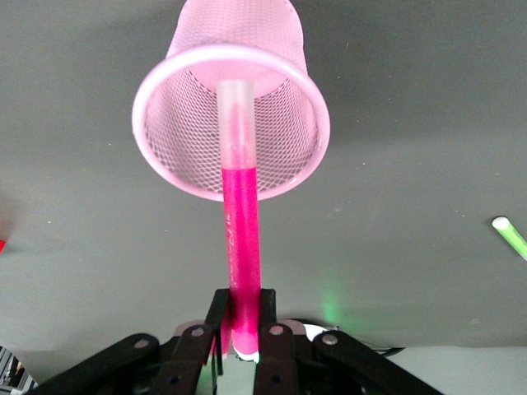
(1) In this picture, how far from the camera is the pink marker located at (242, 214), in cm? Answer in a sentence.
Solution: The range from the camera to the pink marker located at (242, 214) is 13.5 cm.
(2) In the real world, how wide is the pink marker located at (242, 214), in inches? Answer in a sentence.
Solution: To fit around the pink marker located at (242, 214), the fingers should spread 0.6 in.
